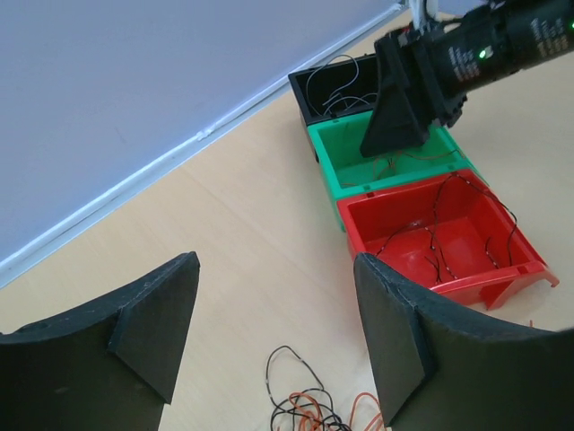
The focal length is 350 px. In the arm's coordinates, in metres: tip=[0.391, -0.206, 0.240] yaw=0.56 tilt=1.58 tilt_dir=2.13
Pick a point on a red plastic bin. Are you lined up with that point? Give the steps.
Red plastic bin: at (481, 262)
Spot straight below the gripper: (320, 391)
Error right in the picture ≈ 0.178 m
Error up in the picture ≈ 0.118 m
Picture right, in the arm's axes = (cos(yaw), sin(yaw)) = (cos(0.56), sin(0.56)) = (0.847, 0.531)
Picture up, in the arm's axes = (-sin(yaw), cos(yaw)) = (-0.531, 0.847)
Move = error right × picture right + error up × picture up = 0.178 × (0.847, 0.531) + 0.118 × (-0.531, 0.847) = (0.088, 0.194) m
New position = tip + move = (0.391, -0.206) + (0.088, 0.194) = (0.479, -0.012) m
Length of the move = √(0.088² + 0.194²) = 0.213 m
Lined up (within 0.02 m)? 0.213 ≥ 0.02, so no
